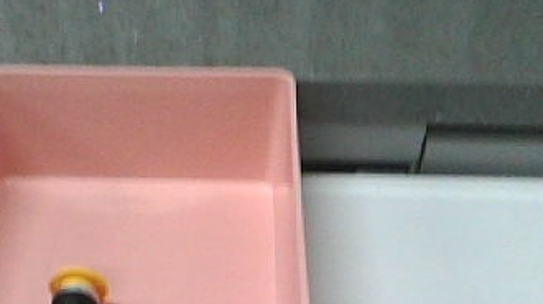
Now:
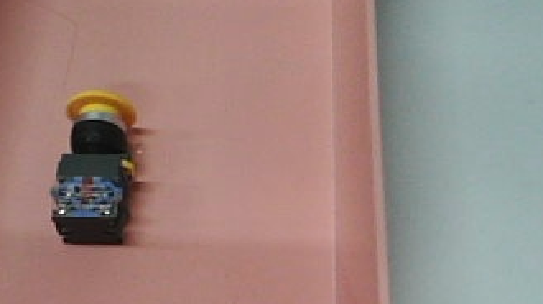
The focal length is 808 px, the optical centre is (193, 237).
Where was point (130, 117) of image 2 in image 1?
[103, 291]
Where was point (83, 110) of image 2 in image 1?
[62, 285]
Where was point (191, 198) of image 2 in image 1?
out of view
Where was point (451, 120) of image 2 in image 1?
[375, 299]
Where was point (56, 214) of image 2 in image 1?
out of view
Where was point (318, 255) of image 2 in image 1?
out of view
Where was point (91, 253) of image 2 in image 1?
out of view
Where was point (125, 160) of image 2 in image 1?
out of view
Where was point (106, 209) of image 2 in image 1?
out of view
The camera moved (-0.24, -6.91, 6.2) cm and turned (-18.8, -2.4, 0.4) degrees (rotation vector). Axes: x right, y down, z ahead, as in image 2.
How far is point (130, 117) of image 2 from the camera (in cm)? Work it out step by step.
Match in image 1: (103, 291)
Lens distortion: small
With the camera's turn undone = (103, 291) rotated by (18.8, 2.4, -0.4) degrees = (134, 22)
Parallax in y = 22 − 117 = -95 px
Pixels from centre = 22 − 237 = -215 px
Depth = (focal length × move down − pixels from centre × move ahead) ÷ parallax = (808 × (-6.91) − (-215) × 6.2) ÷ (-95) = (-5583.28 − (-1333)) ÷ (-95) = -4250.28 ÷ (-95) = 44.7 cm
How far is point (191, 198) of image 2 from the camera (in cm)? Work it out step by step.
Match in image 1: out of view, so can't triangulate
Depth by eye ≈ 44.1 cm
